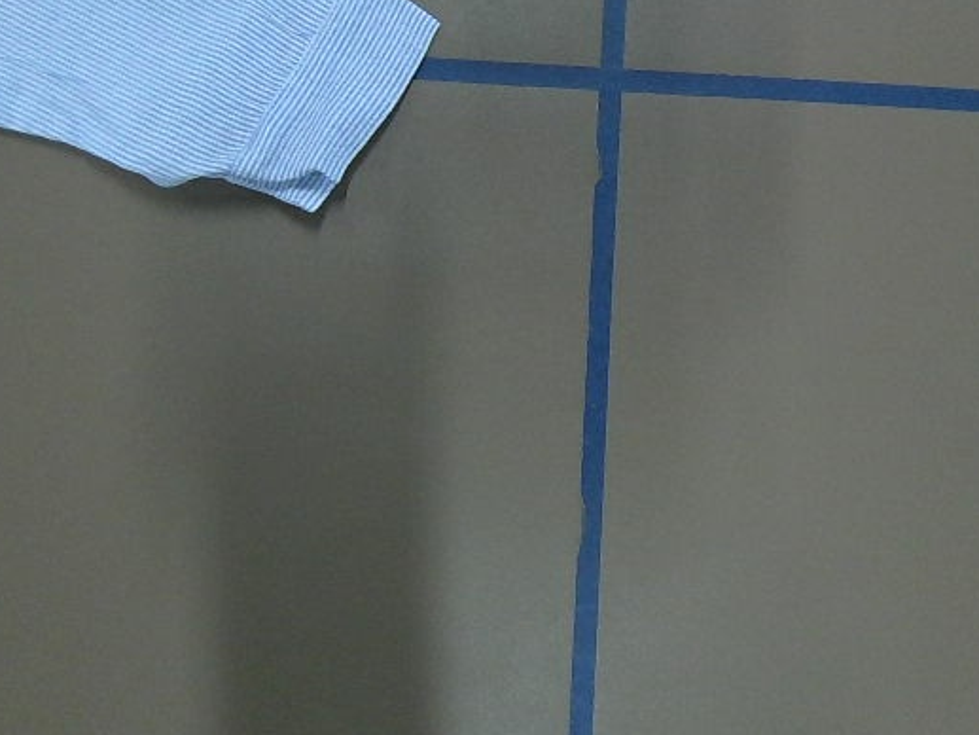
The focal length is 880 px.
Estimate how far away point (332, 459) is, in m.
0.373
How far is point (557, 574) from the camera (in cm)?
37.5
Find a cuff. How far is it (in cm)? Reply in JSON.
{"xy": [362, 59], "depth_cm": 37.5}
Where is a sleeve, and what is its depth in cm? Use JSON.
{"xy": [169, 27], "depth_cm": 37.5}
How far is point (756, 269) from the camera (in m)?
0.383
